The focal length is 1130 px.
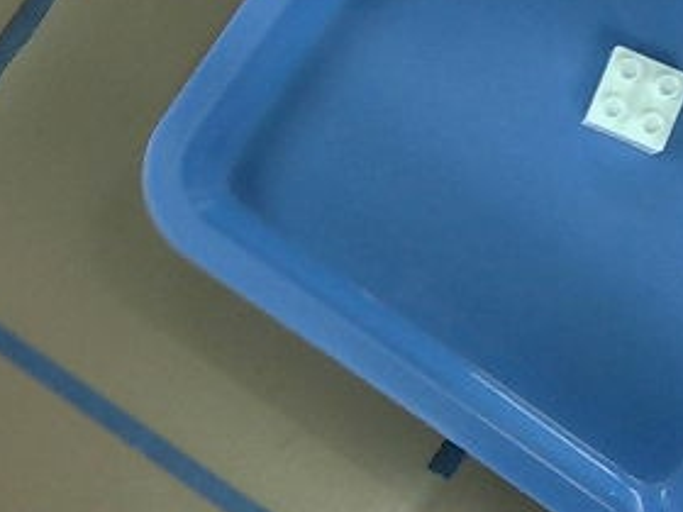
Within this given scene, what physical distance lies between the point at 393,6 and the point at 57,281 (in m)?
0.174

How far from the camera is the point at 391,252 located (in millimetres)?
454

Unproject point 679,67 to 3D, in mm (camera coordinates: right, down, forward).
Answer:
(135, -75, 438)

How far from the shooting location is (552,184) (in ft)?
1.464

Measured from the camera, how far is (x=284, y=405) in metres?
0.464

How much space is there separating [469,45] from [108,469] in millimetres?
222

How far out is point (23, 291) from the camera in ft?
1.554

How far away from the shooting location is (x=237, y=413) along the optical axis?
0.467m

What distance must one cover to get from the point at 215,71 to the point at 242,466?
0.158 m

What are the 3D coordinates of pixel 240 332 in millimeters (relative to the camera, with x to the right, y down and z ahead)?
(-40, 30, 465)

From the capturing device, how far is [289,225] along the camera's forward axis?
1.502 feet

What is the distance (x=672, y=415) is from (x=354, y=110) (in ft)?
0.577

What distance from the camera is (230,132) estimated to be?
0.449 m

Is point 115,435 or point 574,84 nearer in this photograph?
point 574,84

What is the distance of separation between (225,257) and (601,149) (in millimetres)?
153

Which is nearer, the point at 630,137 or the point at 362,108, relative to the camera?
the point at 630,137

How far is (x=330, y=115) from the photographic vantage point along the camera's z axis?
17.89 inches

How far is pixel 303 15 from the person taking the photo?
438mm

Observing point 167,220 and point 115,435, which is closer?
point 167,220

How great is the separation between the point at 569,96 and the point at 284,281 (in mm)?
134

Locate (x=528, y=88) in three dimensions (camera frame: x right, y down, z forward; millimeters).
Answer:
(74, -67, 445)
